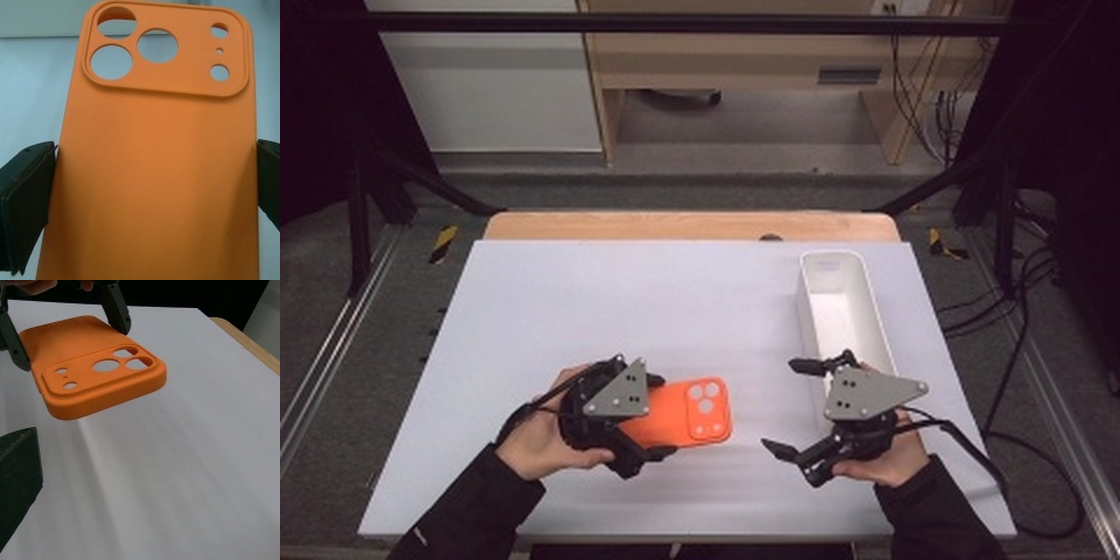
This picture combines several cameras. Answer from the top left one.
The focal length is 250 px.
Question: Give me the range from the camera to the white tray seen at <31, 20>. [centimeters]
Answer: 30.2 centimeters.

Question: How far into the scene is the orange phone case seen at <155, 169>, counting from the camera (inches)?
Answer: 3.4 inches.

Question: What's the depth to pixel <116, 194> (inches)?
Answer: 3.3 inches.

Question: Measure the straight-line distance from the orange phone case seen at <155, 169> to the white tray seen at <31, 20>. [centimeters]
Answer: 29.9 centimeters.

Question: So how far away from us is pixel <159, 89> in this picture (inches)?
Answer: 3.7 inches.

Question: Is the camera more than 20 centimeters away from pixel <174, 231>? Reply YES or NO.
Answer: NO.

